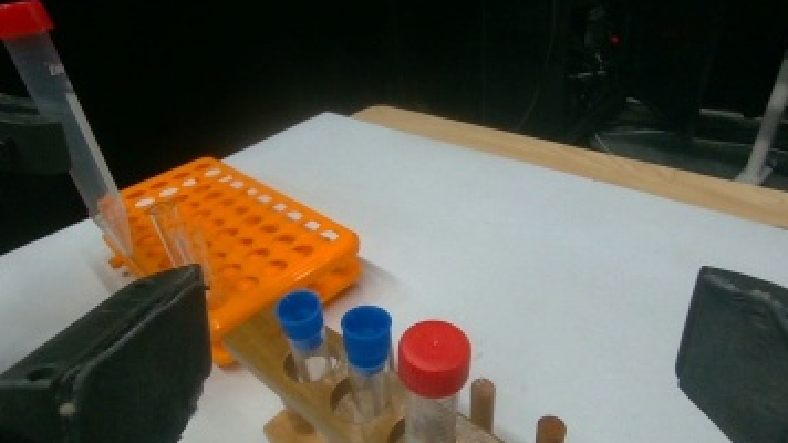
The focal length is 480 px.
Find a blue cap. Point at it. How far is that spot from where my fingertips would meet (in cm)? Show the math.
Where the fingertips would meet: pixel (431, 284), depth ≈ 11.2 cm
Blue cap: pixel (366, 320), depth ≈ 15.8 cm
Forward = object depth − fingertip depth = 15.8 − 11.2 = 4.6 cm
Right of the fingertips ≈ -1.8 cm
Down from the fingertips ≈ 1.4 cm
Total distance = √(forward² + right² + down²) = √(4.6² + (-1.8)² + 1.4²) = 5.1 cm
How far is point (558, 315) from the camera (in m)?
0.319
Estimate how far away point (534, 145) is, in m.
0.566
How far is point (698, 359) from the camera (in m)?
0.080
